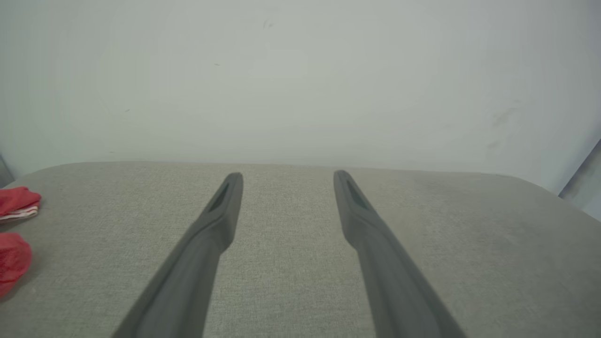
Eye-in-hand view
the spot at pixel column 77, row 43 camera range:
0.451 m
the spot at pixel column 494, row 100 camera range:
0.654 m
the spot at pixel column 499, row 317 camera range:
0.220 m
the spot at pixel column 297, row 288 camera range:
0.225 m
